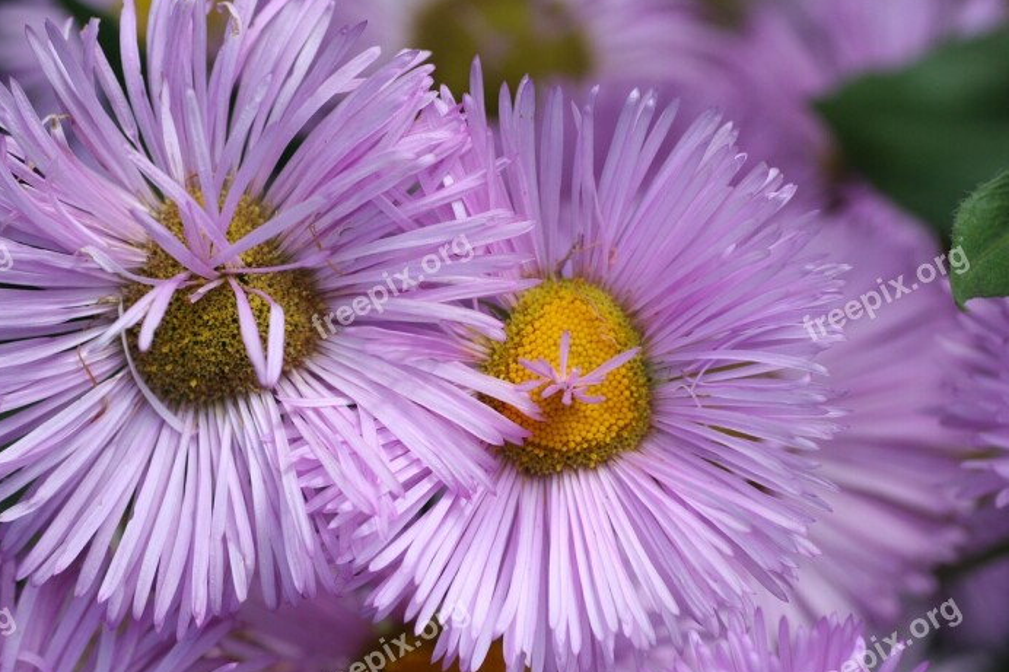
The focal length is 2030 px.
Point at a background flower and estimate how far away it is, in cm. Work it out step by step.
Location: (885, 423)
Opposite edges: (872, 624), (890, 204)
Apparent span = sqrt((890 - 872)^2 + (624 - 204)^2) = 420 px
Real span ≈ 3.8 cm
Depth = focal length * real span / apparent span = 2030 * 3.8 / 420 = 18.4 cm
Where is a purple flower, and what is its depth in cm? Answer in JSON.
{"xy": [207, 302], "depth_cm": 14.3}
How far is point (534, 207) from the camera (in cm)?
14.3
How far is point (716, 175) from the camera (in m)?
0.14
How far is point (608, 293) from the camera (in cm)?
14.7
